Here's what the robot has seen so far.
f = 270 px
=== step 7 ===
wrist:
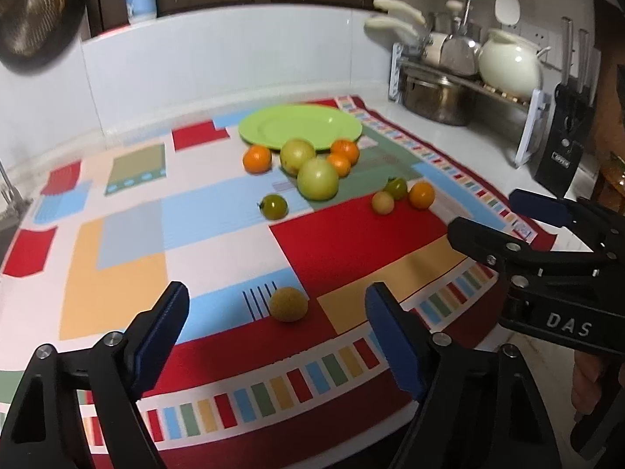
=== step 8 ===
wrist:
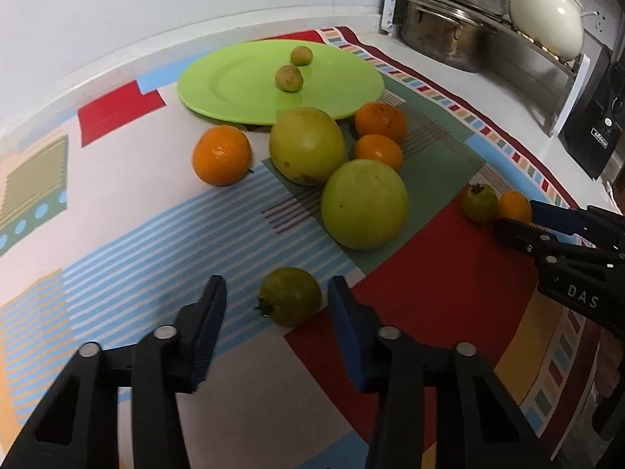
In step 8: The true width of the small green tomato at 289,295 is 28 millimetres.
